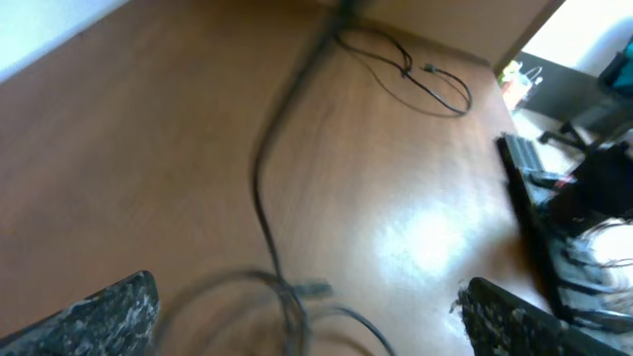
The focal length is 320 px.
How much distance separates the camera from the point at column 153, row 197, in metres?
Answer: 0.352 m
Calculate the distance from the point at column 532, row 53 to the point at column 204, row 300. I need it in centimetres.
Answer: 278.2 cm
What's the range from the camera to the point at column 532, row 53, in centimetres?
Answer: 229.0 cm
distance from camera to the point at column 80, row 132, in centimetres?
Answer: 38.2 cm
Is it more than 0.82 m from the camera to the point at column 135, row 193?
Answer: no
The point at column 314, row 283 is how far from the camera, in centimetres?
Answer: 33.6 cm
